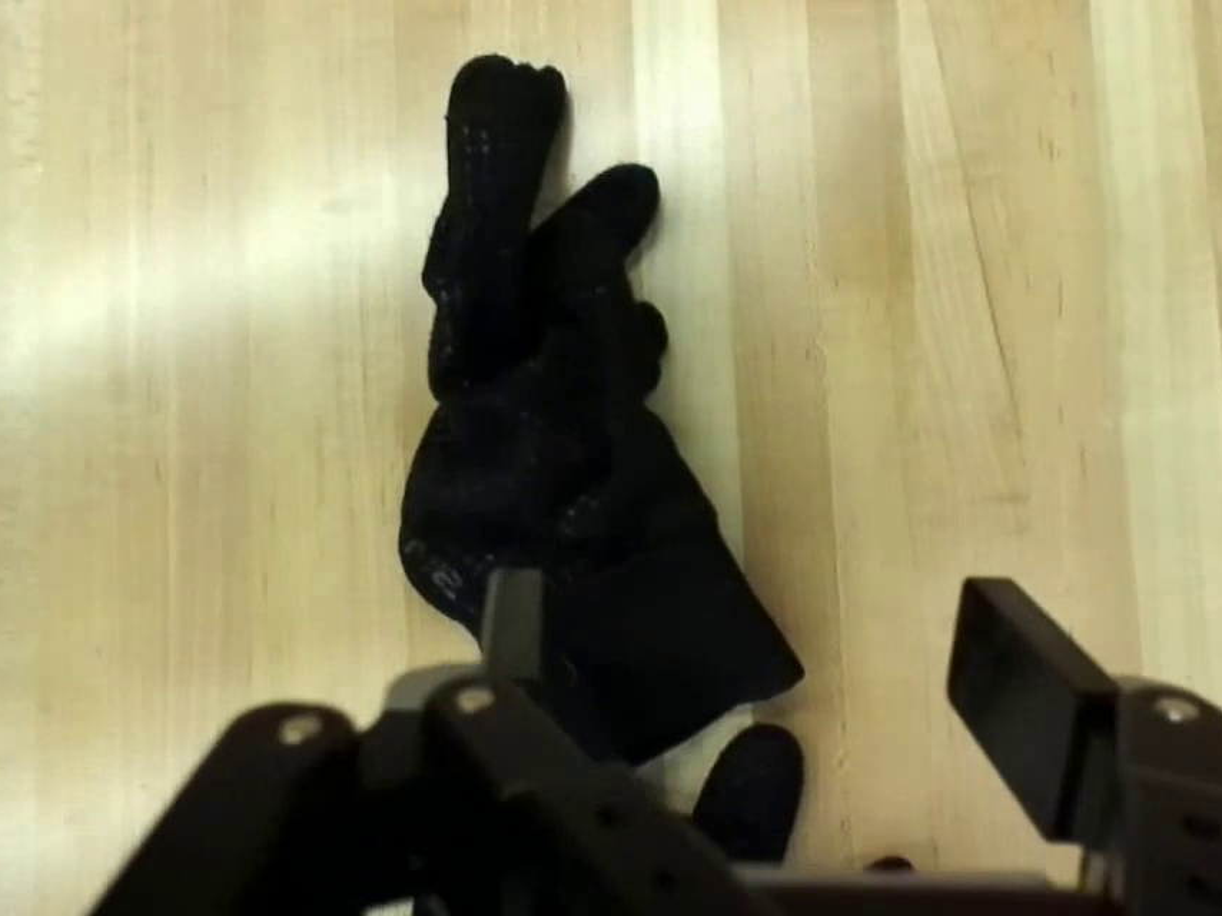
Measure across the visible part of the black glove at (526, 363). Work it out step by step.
Real size: about 19.7 cm
Edges: (449, 104), (644, 758)
Apparent size = sqrt((644 - 449)^2 + (758 - 104)^2) = 682 px
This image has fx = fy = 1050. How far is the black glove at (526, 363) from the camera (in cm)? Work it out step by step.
Distance from the camera = focal length * real size / apparent size = 1050 * 19.7 / 682 = 30.3 cm
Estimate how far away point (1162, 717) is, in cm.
12.0
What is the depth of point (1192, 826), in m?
0.093
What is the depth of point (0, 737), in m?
0.357
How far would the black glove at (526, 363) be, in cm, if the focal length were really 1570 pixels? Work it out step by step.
Distance from the camera = focal length * real size / apparent size = 1570 * 19.7 / 682 = 45.4 cm
